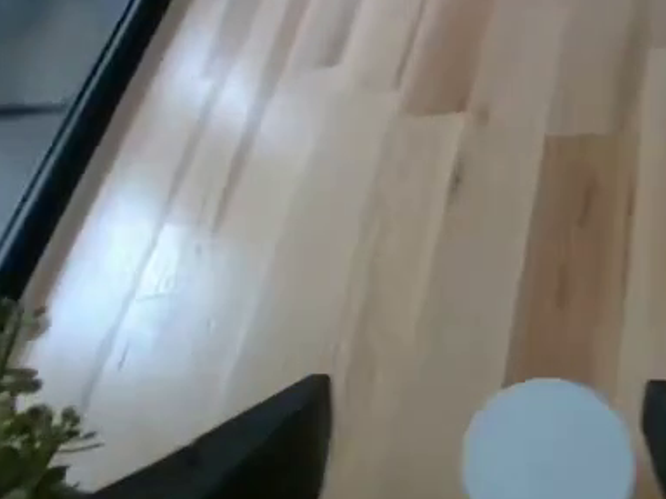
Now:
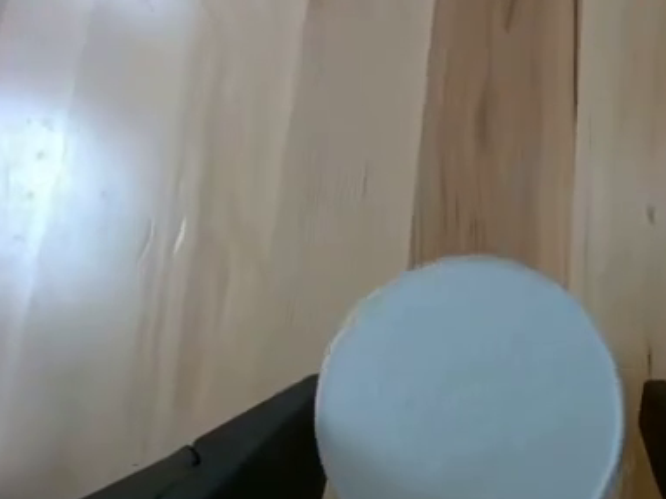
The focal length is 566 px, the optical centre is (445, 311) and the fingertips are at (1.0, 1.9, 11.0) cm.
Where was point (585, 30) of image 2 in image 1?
[633, 237]
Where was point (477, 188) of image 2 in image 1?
[555, 334]
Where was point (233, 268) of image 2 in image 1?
[379, 367]
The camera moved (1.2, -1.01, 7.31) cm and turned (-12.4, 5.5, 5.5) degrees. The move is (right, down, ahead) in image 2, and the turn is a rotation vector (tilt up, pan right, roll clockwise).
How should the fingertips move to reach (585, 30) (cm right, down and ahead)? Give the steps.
Same point in image 1: (633, 237)
Lens distortion: small
With the camera's turn undone = (633, 237) rotated by (12.4, -5.5, -5.5) degrees = (569, 95)
Shift in y = 95 − 30 = 65 px
Pixels from centre = 95 − 311 = -216 px
Depth = (focal length × move down − pixels from centre × move ahead) / shift = (566 × (-1.01) − (-216) × 7.31) / 65 = (-571.66 − (-1578.96)) / 65 = 1007.3 / 65 = 15.5 cm
Right of the camera = (x − centre x) × depth / focal length = (585 − 445) × 15.5 / 566 = 3.8 cm
Down from the camera = (y − centre y) × depth / focal length = (30 − 311) × 15.5 / 566 = -7.7 cm
From the fingertips = (right, down, depth) − fingertips = (3.8, -7.7, 15.5) − (1.0, 1.9, 11.0) = (2.8, -9.6, 4.5) cm
Would the fingertips close on that exact spot? no
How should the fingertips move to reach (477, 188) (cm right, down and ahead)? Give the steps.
Same point in image 1: (555, 334)
Lens distortion: small
With the camera's turn undone = (555, 334) rotated by (12.4, -5.5, -5.5) degrees = (496, 203)
Shift in x = 496 − 477 = 19 px
Pixels from centre = 496 − 445 = 51 px
Depth = (focal length × move right − pixels from centre × move ahead) / shift = (566 × 1.2 − 51 × 7.31) / 19 = (679.2 − 372.81) / 19 = 306.39 / 19 = 16.1 cm
Right of the camera = (x − centre x) × depth / focal length = (477 − 445) × 16.1 / 566 = 0.9 cm
Down from the camera = (y − centre y) × depth / focal length = (188 − 311) × 16.1 / 566 = -3.5 cm
From the fingertips = (right, down, depth) − fingertips = (0.9, -3.5, 16.1) − (1.0, 1.9, 11.0) = (-0.1, -5.4, 5.1) cm
Would the fingertips close on that exact spot? no
